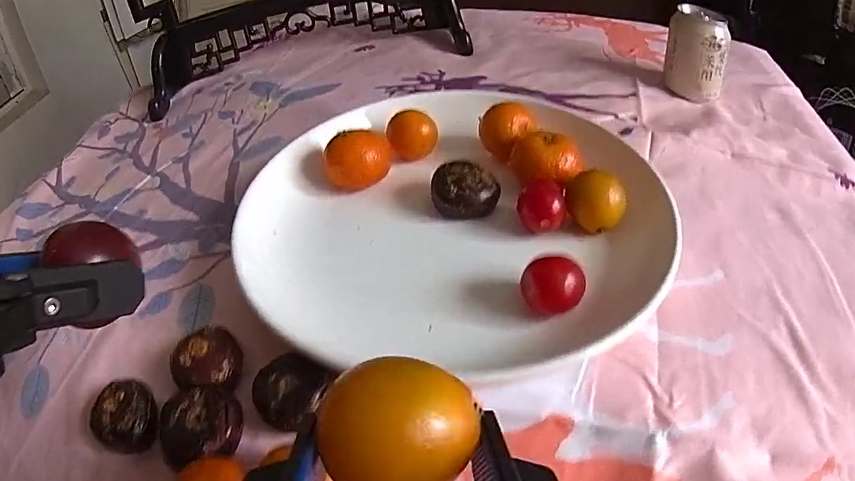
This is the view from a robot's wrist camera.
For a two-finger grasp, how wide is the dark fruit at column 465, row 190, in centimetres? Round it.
about 4 cm
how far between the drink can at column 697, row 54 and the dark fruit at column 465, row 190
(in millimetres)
about 302 mm
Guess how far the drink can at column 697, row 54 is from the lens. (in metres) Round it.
about 0.35 m
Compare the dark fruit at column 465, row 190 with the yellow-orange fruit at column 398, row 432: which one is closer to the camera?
the yellow-orange fruit
